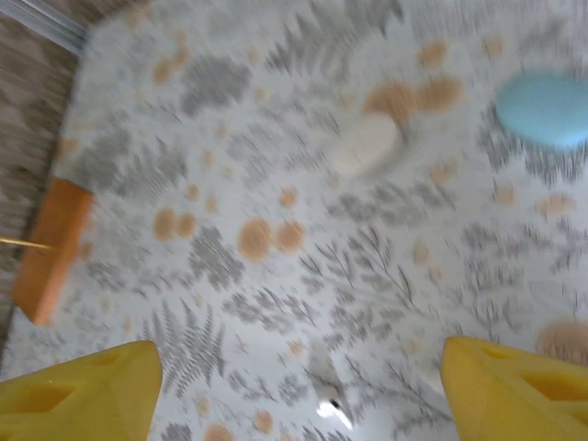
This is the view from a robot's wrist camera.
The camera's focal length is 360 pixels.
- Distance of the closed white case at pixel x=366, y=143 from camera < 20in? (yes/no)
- yes
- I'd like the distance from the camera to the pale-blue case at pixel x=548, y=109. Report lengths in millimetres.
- approx. 219mm
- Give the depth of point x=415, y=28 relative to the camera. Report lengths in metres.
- approx. 0.310m
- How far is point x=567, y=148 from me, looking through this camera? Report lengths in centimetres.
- approx. 23.1cm
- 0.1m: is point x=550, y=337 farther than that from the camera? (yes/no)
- yes
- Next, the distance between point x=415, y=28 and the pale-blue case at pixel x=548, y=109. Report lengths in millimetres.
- approx. 144mm
